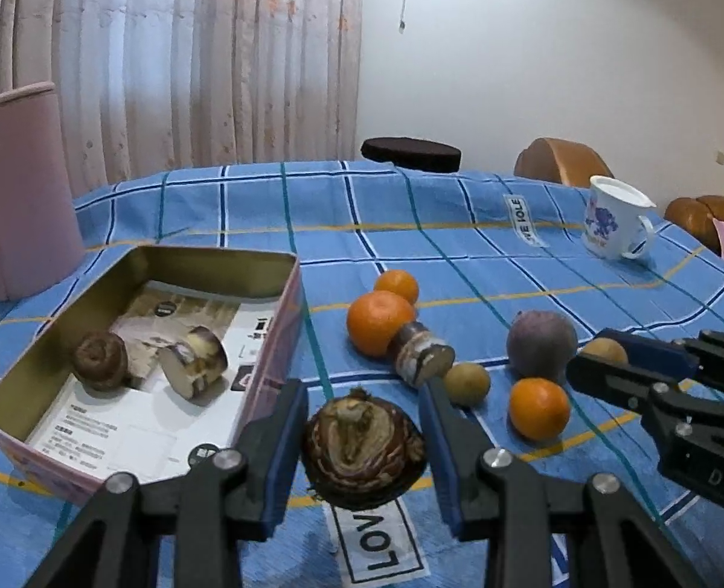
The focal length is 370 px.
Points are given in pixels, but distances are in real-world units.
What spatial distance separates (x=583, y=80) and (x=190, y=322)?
272.1 cm

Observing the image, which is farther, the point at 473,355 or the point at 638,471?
the point at 473,355

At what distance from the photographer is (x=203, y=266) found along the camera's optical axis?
27.3 cm

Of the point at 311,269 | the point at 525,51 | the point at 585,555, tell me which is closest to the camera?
the point at 585,555

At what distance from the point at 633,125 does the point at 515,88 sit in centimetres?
91.4

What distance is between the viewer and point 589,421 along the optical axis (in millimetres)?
195

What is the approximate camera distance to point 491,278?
1.143 ft

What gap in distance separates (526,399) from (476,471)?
0.12 meters

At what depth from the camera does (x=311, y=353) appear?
0.24m

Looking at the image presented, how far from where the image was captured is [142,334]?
24.0 centimetres

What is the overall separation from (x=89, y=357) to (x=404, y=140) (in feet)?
7.67

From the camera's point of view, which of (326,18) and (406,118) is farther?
(406,118)

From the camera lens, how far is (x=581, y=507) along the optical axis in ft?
0.20

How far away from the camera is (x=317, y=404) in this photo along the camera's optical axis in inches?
8.06

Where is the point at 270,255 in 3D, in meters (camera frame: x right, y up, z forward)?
(-0.067, 0.029, 0.264)

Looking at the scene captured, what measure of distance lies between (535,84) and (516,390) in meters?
2.56

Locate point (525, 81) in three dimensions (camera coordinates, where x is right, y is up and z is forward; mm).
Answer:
(1098, 1432, 2006)

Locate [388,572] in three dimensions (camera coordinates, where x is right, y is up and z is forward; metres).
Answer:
(0.011, -0.117, 0.123)

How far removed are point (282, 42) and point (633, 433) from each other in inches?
75.10

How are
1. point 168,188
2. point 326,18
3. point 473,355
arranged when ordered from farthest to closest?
1. point 326,18
2. point 168,188
3. point 473,355

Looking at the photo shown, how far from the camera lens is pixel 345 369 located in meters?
0.23

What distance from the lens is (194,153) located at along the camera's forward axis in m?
1.23

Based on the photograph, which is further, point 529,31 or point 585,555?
point 529,31
